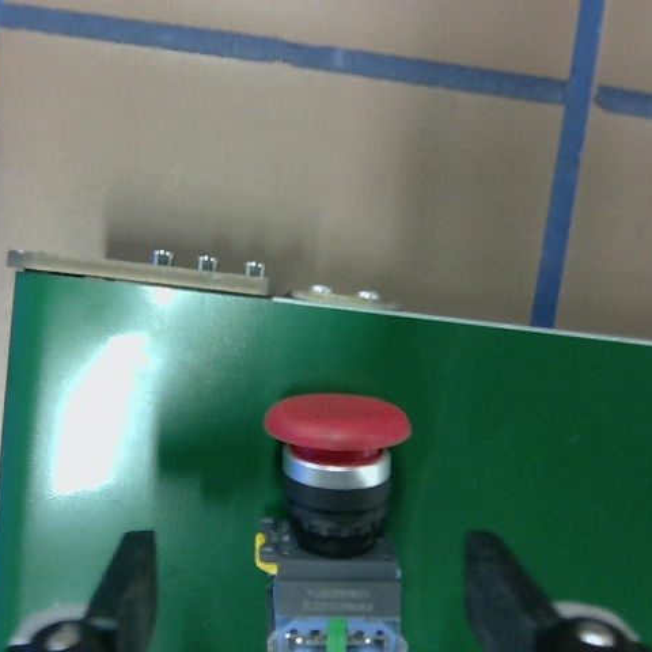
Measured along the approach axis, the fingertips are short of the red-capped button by 2.4 centimeters.
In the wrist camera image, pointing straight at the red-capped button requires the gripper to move up.
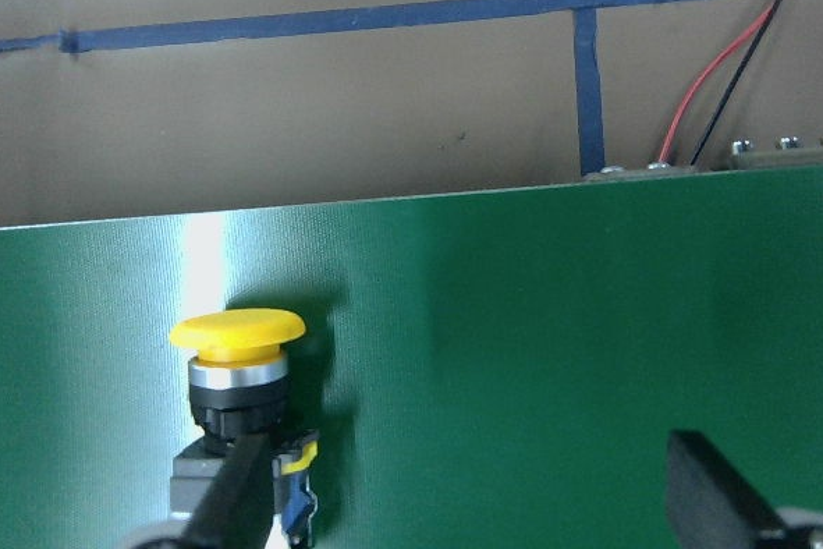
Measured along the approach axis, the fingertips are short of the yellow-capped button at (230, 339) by 3.7 centimeters.
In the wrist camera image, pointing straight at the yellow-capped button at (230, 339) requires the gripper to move up.
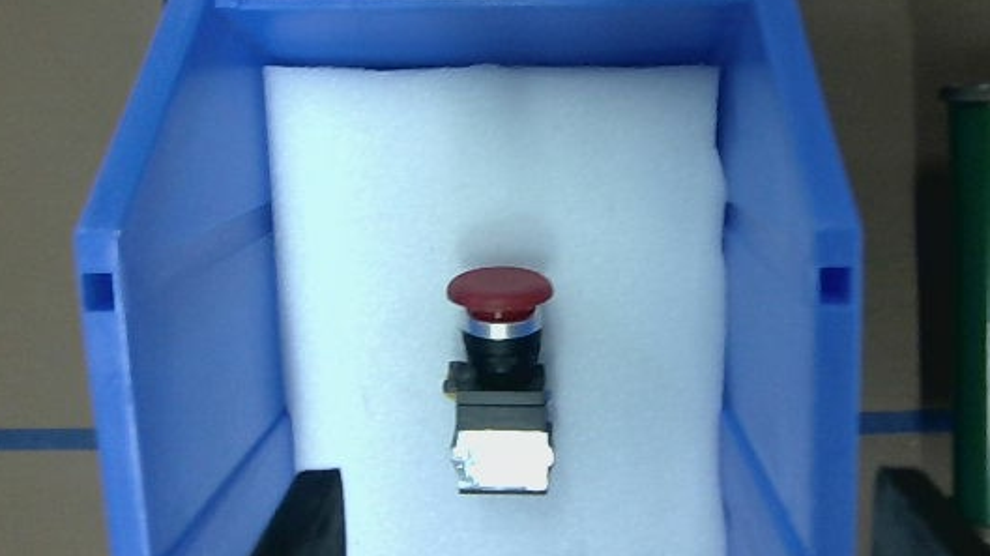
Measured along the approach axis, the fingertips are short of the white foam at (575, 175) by 17.3 centimeters.
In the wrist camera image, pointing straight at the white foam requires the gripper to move up.
